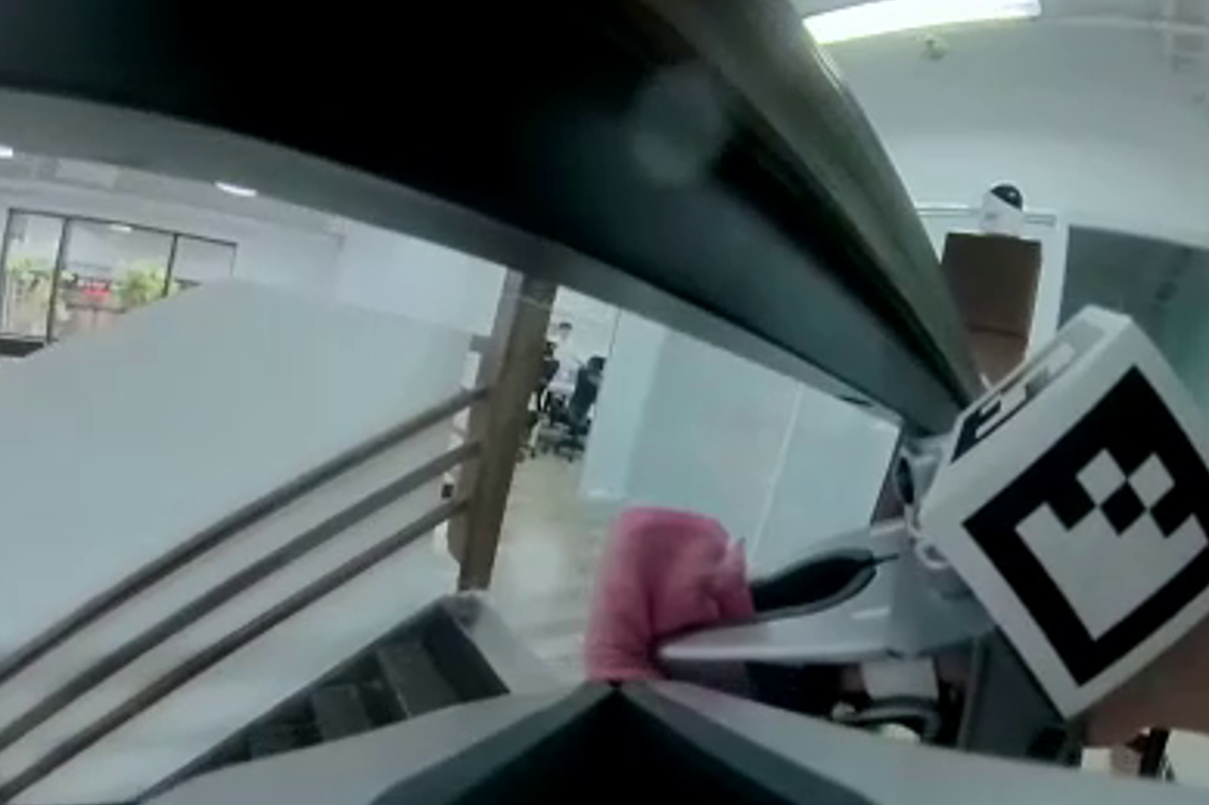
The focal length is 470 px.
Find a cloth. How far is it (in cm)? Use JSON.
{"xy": [660, 588], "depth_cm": 17.3}
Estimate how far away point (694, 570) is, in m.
0.17
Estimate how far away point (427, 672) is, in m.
1.32
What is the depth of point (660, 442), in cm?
325.8
